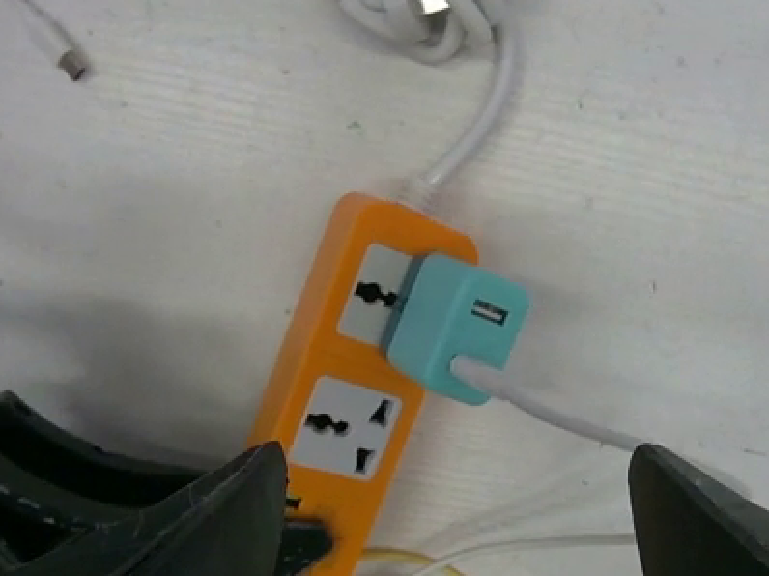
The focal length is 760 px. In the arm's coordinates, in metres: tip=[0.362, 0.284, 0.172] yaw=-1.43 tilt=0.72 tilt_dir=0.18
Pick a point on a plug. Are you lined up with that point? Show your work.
Plug: at (462, 310)
Where the gripper would land if lowered vertically: (469, 389)
Error right in the picture ≈ -0.002 m
Error up in the picture ≈ 0.023 m
Picture right, in the arm's axes = (cos(yaw), sin(yaw)) = (cos(-1.43), sin(-1.43)) = (0.140, -0.990)
Picture up, in the arm's axes = (-sin(yaw), cos(yaw)) = (0.990, 0.140)
Move = error right × picture right + error up × picture up = -0.002 × (0.140, -0.990) + 0.023 × (0.990, 0.140) = (0.022, 0.005) m
Target = tip + move = (0.362, 0.284) + (0.022, 0.005) = (0.384, 0.289) m
Distance to move = √(0.022² + 0.005²) = 0.023 m
Lined up (within 0.02 m)? 0.023 ≥ 0.02, so no
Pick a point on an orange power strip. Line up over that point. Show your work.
Orange power strip: at (339, 408)
Where the gripper would land if lowered vertically: (469, 389)
Error right in the picture ≈ -0.047 m
Error up in the picture ≈ -0.013 m
Picture right, in the arm's axes = (cos(yaw), sin(yaw)) = (cos(-1.43), sin(-1.43)) = (0.140, -0.990)
Picture up, in the arm's axes = (-sin(yaw), cos(yaw)) = (0.990, 0.140)
Move = error right × picture right + error up × picture up = -0.047 × (0.140, -0.990) + (-0.013) × (0.990, 0.140) = (-0.019, 0.045) m
Target = tip + move = (0.362, 0.284) + (-0.019, 0.045) = (0.343, 0.329) m
Distance to move = √((-0.019)² + 0.045²) = 0.049 m
Lined up already (within 0.02 m)? 0.049 ≥ 0.02, so no
